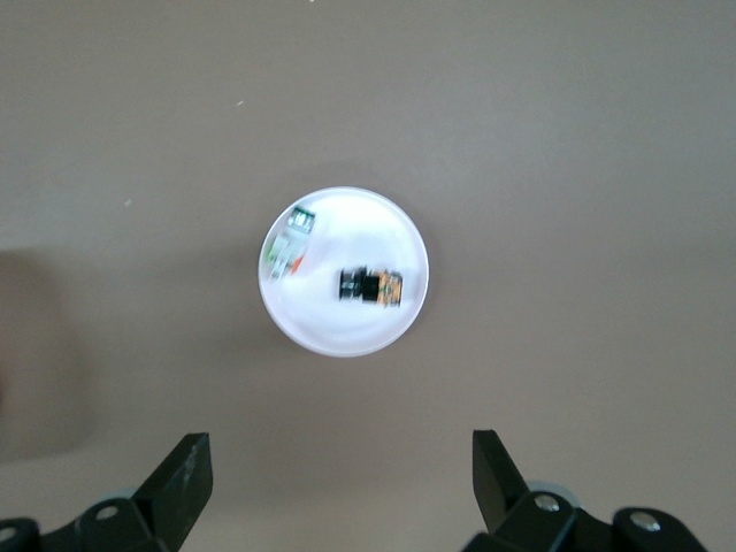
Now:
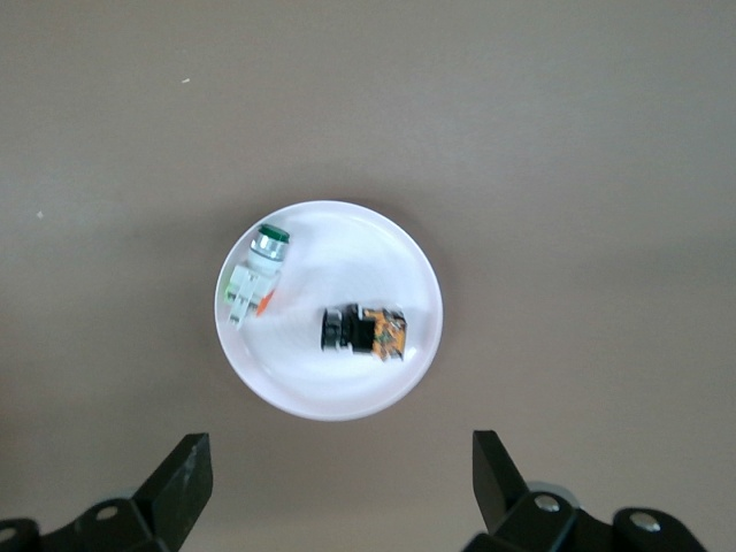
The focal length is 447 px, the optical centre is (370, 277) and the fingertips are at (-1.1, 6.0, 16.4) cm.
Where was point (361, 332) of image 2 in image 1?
[369, 284]
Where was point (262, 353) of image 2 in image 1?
[293, 303]
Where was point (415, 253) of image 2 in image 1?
[409, 228]
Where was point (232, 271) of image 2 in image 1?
[274, 240]
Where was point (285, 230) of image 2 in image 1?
[312, 210]
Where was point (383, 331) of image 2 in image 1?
[385, 285]
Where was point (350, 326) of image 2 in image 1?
[360, 280]
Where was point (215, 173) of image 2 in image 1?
[259, 170]
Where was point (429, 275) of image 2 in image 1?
[419, 244]
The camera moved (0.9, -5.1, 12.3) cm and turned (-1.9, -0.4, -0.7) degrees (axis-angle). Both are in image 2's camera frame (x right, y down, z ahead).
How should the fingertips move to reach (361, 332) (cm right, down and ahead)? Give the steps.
Same point in image 1: (369, 284)
Lens distortion: small
Without the rotation = (369, 284) rotated by (1.9, 0.4, 0.7) degrees = (372, 269)
Parallax in y = 269 − 332 = -63 px
Pixels from centre = 269 − 277 = -8 px
Depth = (focal length × move down − pixels from centre × move ahead) ÷ parallax = (447 × (-5.1) − (-8) × 12.3) ÷ (-63) = (-2279.7 − (-98.4)) ÷ (-63) = -2181.3 ÷ (-63) = 34.6 cm
Right of the camera = (x − centre x) × depth ÷ focal length = (361 − 370) × 34.6 ÷ 447 = -0.7 cm
Down from the camera = (y − centre y) × depth ÷ focal length = (332 − 277) × 34.6 ÷ 447 = 4.3 cm
Offset = (right, down, depth) − fingertips = (-0.7, 4.3, 34.6) − (-1.1, 6.0, 16.4) = (0.4, -1.7, 18.2) cm
If I closed now, would that point be between the fingertips? no
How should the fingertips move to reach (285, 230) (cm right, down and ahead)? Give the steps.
Same point in image 1: (312, 210)
Lens distortion: small
Without the rotation = (312, 210) rotated by (1.9, 0.4, 0.7) degrees = (316, 194)
Parallax in y = 194 − 230 = -36 px
Pixels from centre = 194 − 277 = -83 px
Depth = (focal length × move down − pixels from centre × move ahead) ÷ parallax = (447 × (-5.1) − (-83) × 12.3) ÷ (-36) = (-2279.7 − (-1020.9)) ÷ (-36) = -1258.8 ÷ (-36) = 35.0 cm
Right of the camera = (x − centre x) × depth ÷ focal length = (285 − 370) × 35.0 ÷ 447 = -6.7 cm
Down from the camera = (y − centre y) × depth ÷ focal length = (230 − 277) × 35.0 ÷ 447 = -3.7 cm
Offset = (right, down, depth) − fingertips = (-6.7, -3.7, 35.0) − (-1.1, 6.0, 16.4) = (-5.6, -9.7, 18.6) cm
If I closed now, would that point be between the fingertips? no
